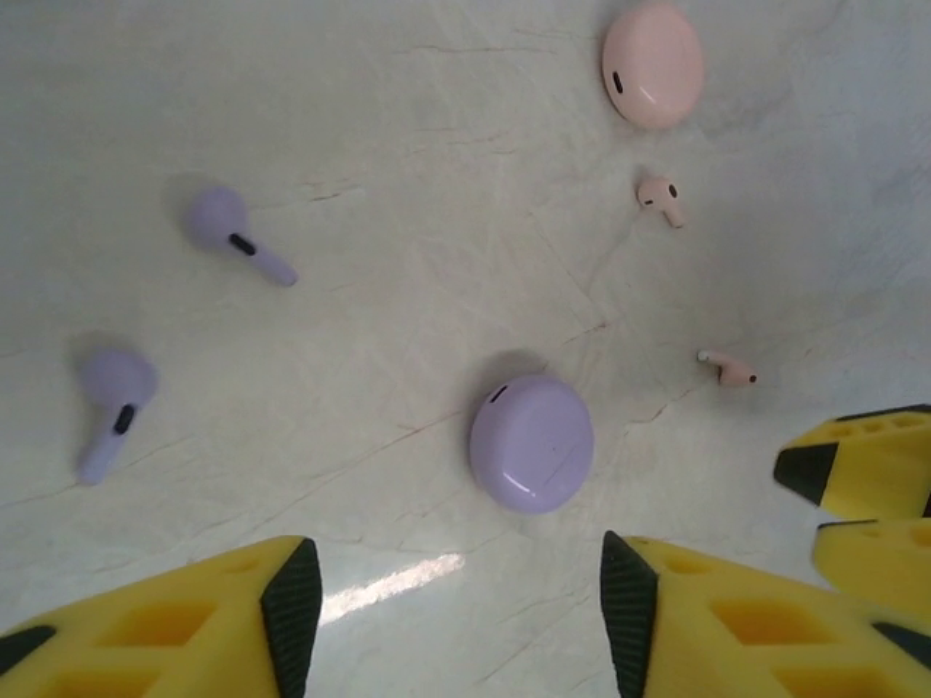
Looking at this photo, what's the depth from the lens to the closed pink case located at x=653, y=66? 22.6 centimetres
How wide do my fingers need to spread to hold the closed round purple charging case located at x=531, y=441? 4.8 centimetres
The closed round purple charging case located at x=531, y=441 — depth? 19.5 centimetres
